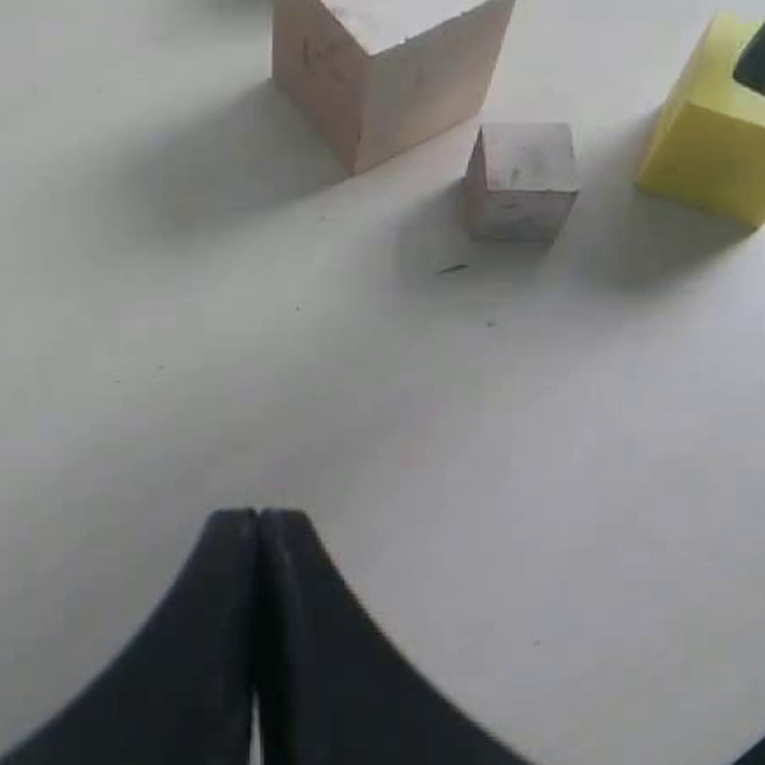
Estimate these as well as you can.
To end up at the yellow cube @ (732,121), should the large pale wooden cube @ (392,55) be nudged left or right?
right
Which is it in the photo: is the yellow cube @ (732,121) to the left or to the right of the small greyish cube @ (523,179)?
right
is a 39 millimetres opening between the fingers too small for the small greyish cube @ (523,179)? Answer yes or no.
yes
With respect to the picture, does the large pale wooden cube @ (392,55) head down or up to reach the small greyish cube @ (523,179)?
down
